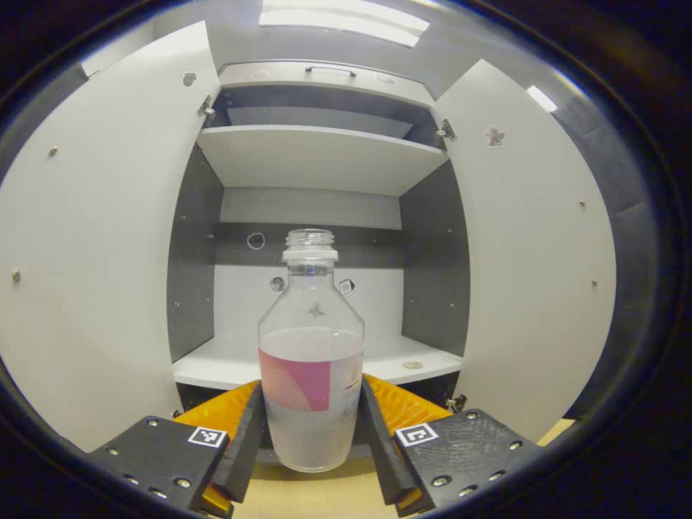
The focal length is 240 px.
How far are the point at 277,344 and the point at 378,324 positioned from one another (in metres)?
0.52

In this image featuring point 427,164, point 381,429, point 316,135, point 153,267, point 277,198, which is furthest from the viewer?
point 277,198

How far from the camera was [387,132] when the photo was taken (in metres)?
0.55

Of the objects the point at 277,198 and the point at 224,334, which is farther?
the point at 277,198

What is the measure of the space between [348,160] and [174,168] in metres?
0.35

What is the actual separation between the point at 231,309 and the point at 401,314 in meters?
0.45

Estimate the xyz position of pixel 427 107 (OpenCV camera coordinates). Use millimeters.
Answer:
(222, -412, 419)

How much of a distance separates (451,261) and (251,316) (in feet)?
1.54

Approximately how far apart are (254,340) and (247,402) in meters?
0.45

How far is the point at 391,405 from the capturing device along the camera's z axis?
3.87 inches

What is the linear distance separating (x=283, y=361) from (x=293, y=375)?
0.01 m

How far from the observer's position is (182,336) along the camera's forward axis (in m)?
0.30

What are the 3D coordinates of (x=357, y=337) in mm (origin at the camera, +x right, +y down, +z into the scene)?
(7, 47, 116)

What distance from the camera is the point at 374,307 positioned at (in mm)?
589

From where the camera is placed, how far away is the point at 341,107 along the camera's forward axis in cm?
43.3

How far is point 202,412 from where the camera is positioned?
75mm

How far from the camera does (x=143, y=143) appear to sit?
0.506 feet

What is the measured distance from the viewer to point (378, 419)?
86 millimetres

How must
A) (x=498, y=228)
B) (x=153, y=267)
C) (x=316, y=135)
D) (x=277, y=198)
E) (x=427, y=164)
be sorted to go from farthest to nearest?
1. (x=277, y=198)
2. (x=427, y=164)
3. (x=316, y=135)
4. (x=498, y=228)
5. (x=153, y=267)

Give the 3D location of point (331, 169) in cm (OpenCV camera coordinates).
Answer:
(-2.7, -23.8, 49.8)

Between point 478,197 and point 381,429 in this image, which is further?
point 478,197

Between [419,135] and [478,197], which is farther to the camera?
[419,135]

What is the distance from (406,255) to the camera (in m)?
0.62
